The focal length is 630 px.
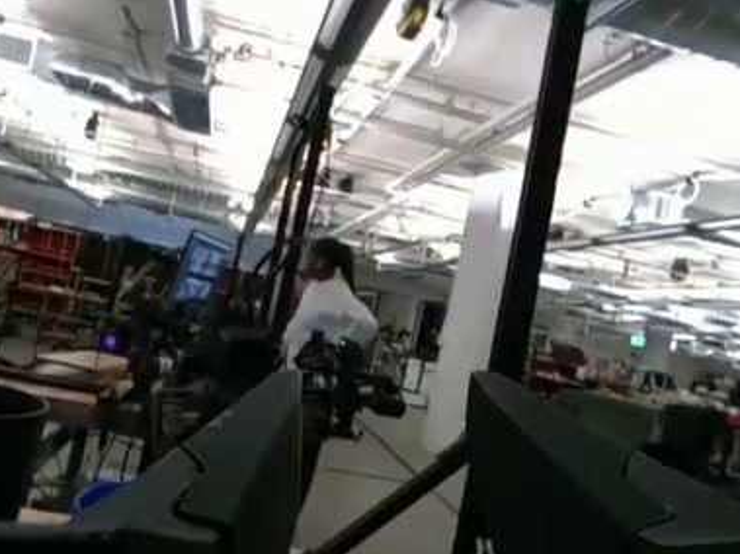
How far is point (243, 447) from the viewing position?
0.073 meters

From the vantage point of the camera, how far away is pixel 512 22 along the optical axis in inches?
149.75

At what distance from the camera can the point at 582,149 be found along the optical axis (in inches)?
187.20

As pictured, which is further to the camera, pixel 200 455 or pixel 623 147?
pixel 623 147

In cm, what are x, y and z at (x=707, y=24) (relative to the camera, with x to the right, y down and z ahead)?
(138.6, -104.1, 268.1)

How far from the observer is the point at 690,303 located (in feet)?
19.133

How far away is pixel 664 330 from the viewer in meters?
5.786

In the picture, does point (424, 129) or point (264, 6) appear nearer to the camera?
point (264, 6)

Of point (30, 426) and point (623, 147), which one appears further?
point (623, 147)

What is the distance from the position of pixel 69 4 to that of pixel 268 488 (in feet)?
17.374

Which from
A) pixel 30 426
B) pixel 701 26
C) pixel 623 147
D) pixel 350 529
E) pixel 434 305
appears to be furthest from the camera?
pixel 434 305

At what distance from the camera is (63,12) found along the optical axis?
14.989ft

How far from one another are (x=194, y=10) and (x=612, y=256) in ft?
13.404

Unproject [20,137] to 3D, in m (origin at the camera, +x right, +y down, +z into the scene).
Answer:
(-3.076, -1.228, 5.402)

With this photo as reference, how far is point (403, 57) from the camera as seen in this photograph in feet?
13.522

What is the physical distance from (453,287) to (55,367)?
391.3 centimetres

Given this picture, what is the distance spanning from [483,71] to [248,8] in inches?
64.32

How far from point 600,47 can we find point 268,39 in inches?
86.51

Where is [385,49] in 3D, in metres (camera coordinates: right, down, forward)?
(0.092, -1.453, 4.082)

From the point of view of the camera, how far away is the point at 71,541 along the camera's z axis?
0.033 meters

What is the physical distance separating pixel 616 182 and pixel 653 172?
0.407 meters

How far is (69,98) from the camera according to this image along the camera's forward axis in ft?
17.695

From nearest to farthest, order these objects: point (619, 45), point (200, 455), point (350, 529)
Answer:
point (200, 455)
point (350, 529)
point (619, 45)
